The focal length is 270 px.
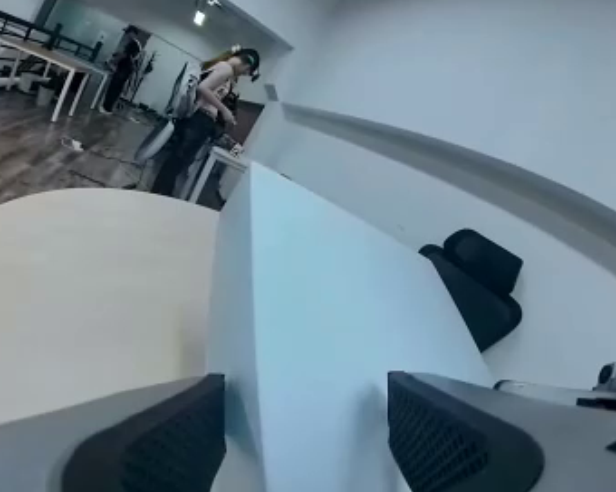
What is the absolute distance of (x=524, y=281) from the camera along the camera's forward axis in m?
0.951

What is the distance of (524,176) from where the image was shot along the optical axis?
977mm

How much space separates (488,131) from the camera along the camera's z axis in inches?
42.86

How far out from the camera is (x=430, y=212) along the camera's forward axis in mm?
1387

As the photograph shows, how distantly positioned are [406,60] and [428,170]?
86.9cm

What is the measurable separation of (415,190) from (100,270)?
151.1 cm

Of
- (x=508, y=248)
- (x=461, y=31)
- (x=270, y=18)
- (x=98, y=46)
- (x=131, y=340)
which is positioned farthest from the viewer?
(x=98, y=46)

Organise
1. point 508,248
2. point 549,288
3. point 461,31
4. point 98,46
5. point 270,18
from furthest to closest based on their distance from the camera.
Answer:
1. point 98,46
2. point 270,18
3. point 461,31
4. point 508,248
5. point 549,288

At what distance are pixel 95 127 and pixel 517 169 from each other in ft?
15.704

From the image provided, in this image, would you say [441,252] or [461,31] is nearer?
[441,252]

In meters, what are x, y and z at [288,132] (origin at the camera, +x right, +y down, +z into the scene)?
(-0.211, -1.267, 2.917)

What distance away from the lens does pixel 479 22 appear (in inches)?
47.87

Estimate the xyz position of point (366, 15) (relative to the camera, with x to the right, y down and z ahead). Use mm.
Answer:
(584, -2261, 2172)

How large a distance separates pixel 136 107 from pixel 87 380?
21.561ft

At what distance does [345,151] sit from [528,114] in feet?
4.389

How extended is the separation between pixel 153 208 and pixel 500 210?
4.410ft

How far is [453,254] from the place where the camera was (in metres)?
1.130

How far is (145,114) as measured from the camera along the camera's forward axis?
503.5cm

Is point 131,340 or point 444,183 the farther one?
point 444,183

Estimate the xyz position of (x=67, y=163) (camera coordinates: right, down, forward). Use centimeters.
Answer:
(-219.0, -74.6, 196.1)

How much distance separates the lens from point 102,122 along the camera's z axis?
11.778 feet

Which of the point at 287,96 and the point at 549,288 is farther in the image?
the point at 287,96

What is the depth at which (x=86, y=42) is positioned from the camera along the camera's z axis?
384.4 cm
